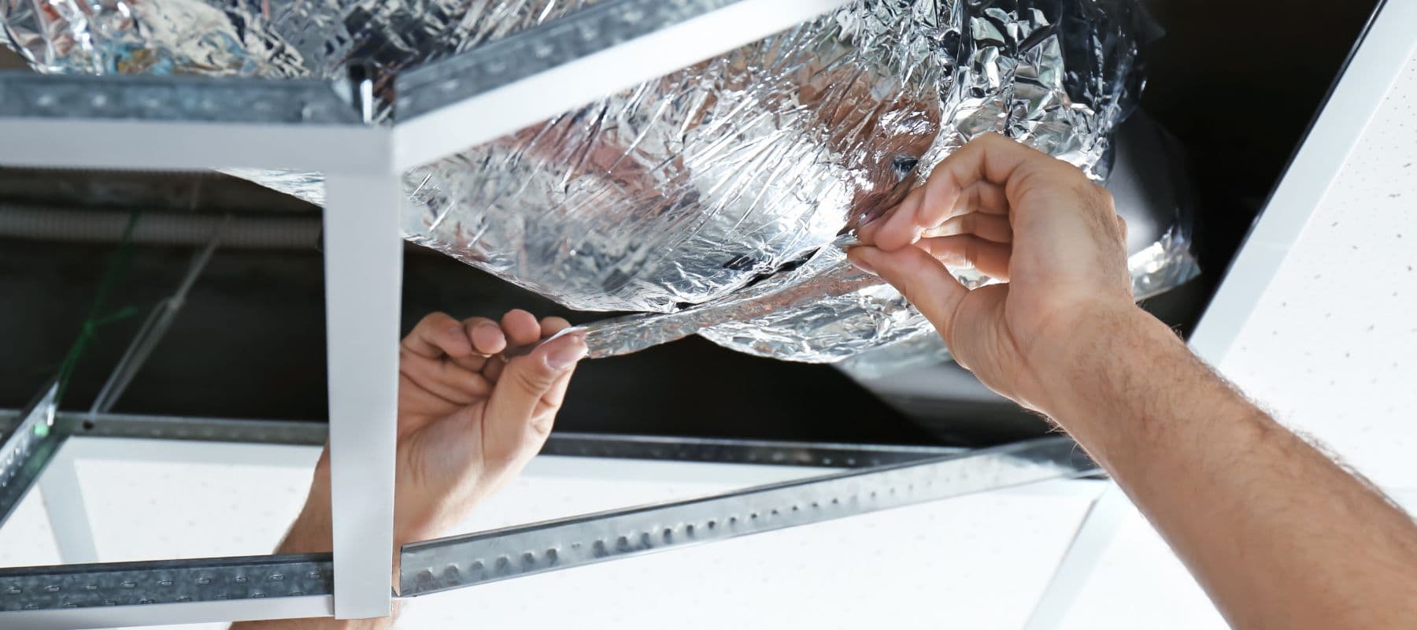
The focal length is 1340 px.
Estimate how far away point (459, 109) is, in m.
0.532
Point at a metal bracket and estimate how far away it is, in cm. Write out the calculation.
Position in the image: (727, 515)
Endpoints: (398, 578), (1096, 465)
Apparent size = sqrt((1096 - 398)**2 + (578 - 465)**2) = 707 px
Physical size ~ 48.0 cm
Depth = focal length * physical size / apparent size = 1340 * 48.0 / 707 = 91.0 cm
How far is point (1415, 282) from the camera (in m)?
0.972
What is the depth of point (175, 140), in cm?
51.3
